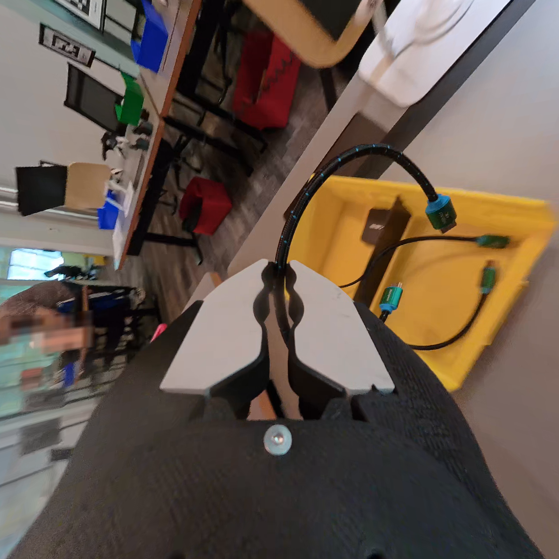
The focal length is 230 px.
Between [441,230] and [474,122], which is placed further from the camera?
[474,122]

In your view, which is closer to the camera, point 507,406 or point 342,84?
point 507,406

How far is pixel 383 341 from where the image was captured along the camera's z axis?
0.256 ft

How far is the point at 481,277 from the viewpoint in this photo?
305mm

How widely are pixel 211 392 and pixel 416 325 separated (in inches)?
14.75

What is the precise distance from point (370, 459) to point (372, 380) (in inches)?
0.87

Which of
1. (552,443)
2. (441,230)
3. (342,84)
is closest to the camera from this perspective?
(441,230)

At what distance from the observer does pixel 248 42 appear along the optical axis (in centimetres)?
145.7

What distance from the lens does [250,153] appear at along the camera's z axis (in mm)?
1886

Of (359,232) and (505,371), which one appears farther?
(359,232)

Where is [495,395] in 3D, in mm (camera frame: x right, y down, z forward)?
(272, 146, 295)

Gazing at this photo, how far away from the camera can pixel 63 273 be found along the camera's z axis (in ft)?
14.620

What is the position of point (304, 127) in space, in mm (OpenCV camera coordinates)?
(156, -965, 1491)

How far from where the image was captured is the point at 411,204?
1.069 ft

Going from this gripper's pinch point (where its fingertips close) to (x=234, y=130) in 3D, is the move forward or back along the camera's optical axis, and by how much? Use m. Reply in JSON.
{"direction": "forward", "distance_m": 1.911}

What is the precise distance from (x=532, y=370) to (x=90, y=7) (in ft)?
9.152

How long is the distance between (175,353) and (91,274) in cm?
632.4

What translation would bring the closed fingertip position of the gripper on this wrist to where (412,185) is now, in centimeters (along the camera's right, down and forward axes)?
(15.8, -10.2, 13.3)

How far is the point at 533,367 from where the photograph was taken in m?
0.273

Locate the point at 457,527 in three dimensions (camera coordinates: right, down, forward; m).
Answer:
(0.030, 0.041, 0.039)

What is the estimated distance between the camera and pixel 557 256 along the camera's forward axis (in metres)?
0.264

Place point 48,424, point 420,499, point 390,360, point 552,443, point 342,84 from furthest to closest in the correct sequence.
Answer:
1. point 48,424
2. point 342,84
3. point 552,443
4. point 390,360
5. point 420,499

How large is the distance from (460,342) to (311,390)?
347mm

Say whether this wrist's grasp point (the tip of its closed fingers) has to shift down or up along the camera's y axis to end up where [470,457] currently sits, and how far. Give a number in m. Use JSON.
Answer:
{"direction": "down", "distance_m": 0.048}

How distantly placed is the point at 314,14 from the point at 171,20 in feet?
4.755

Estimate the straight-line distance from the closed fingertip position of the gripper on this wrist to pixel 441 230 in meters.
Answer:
0.165

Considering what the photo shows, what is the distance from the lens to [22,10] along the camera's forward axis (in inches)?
99.50
